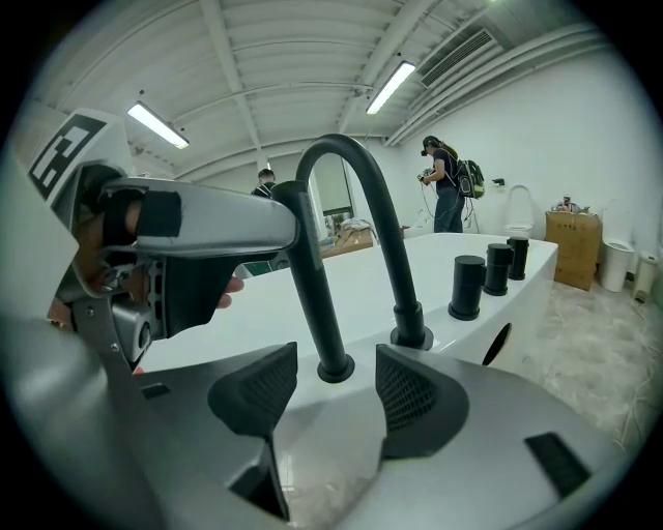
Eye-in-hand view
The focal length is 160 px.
| deeper of the spot at (412,219) and the spot at (225,156) | the spot at (412,219) |
| estimated depth of the spot at (211,171) | 2.87 m |
| estimated depth of the spot at (206,168) | 2.82 m |
| depth reading for the spot at (401,180) | 3.83 m |
| dist the spot at (225,156) to the spot at (206,168) | 0.61 m |
